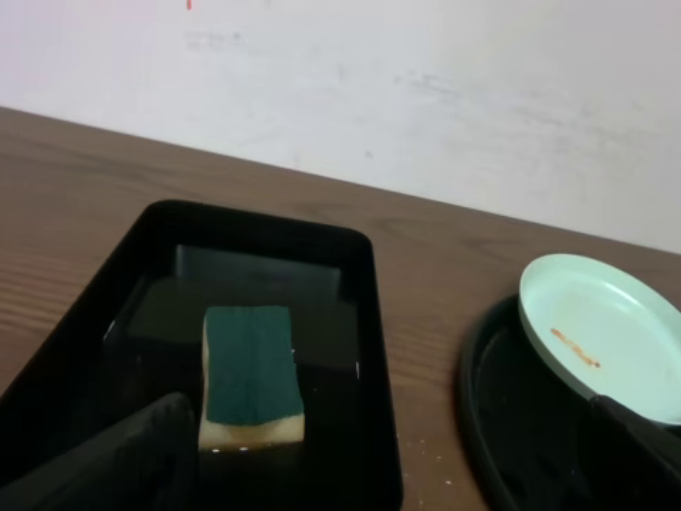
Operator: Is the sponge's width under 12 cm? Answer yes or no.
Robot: yes
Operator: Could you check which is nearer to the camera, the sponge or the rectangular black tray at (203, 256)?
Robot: the sponge
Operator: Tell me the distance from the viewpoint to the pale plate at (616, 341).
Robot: 42.1 cm
